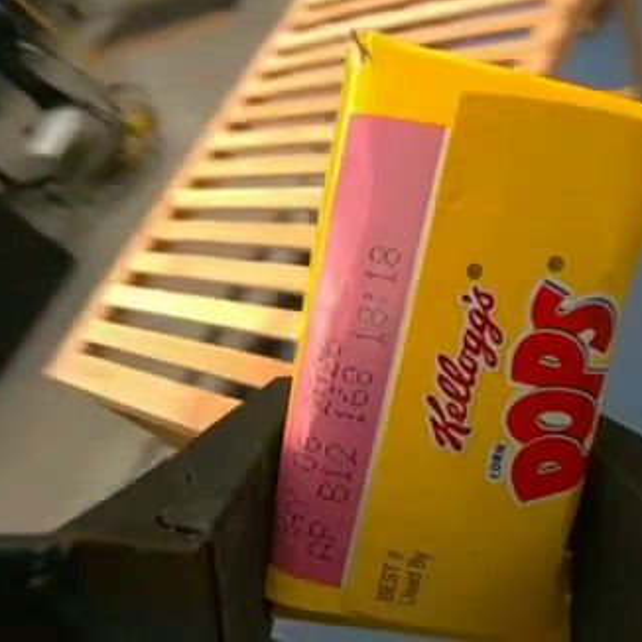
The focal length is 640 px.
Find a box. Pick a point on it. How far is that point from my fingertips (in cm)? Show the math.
Where the fingertips would meet: pixel (405, 405), depth ≈ 11.0 cm
Box: pixel (501, 270), depth ≈ 7.2 cm
Forward = object depth - fingertip depth = 7.2 - 11.0 = -3.8 cm
Right of the fingertips ≈ 0.7 cm
Down from the fingertips ≈ -2.2 cm
Distance = sqrt(forward^2 + right^2 + down^2) = sqrt((-3.8)^2 + 0.7^2 + (-2.2)^2) = 4.4 cm
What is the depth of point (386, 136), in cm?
7.2
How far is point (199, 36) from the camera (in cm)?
345.0
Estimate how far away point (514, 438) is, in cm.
7.5
